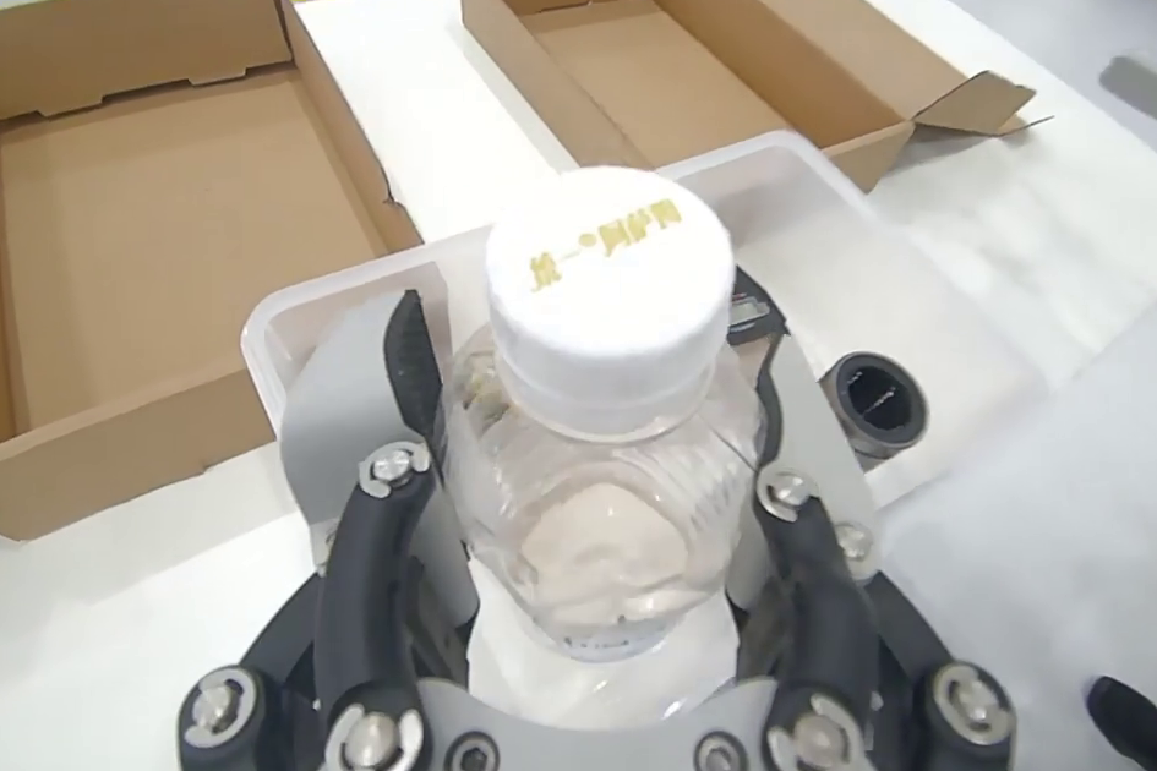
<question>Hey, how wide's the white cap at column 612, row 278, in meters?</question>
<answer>0.033</answer>
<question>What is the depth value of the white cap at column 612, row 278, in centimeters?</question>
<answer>8.1</answer>
